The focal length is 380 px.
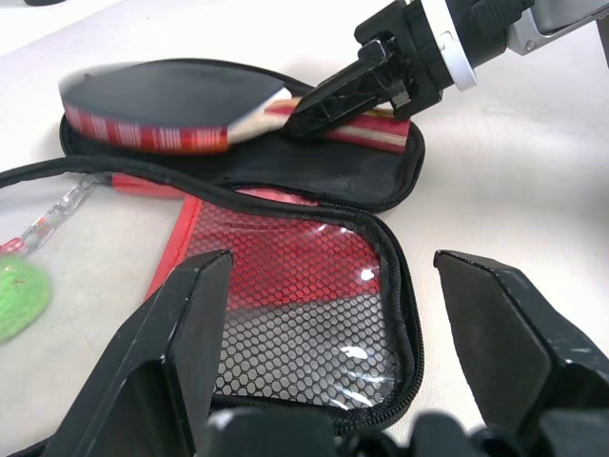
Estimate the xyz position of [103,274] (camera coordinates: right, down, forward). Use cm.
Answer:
(-10.2, 2.3, 18.9)

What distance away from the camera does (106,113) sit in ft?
0.741

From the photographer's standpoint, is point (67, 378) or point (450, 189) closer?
point (67, 378)

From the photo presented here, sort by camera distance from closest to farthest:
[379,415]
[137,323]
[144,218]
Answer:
[137,323] < [379,415] < [144,218]

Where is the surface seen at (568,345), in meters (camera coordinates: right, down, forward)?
(0.044, 0.019, 0.061)

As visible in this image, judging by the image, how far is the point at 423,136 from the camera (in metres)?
0.281

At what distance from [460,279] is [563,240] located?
6.65 inches

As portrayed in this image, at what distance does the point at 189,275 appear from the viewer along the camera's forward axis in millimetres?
76

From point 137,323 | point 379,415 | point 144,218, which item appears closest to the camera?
point 137,323

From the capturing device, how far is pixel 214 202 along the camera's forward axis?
0.215 metres

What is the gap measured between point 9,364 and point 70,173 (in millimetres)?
125

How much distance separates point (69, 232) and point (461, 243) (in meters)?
0.221

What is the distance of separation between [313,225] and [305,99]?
3.38 inches

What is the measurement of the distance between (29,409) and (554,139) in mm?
357

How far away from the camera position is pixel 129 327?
0.065 metres

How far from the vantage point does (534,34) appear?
18.1cm

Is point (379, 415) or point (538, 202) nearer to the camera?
point (379, 415)

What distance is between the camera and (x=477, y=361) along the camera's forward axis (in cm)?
8.1

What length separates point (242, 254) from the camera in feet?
0.647

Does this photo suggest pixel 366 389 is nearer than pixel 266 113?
Yes

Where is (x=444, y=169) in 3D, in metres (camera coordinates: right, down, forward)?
(0.096, -0.041, 0.257)

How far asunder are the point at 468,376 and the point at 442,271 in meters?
0.029

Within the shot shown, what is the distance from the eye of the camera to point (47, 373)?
0.155 metres
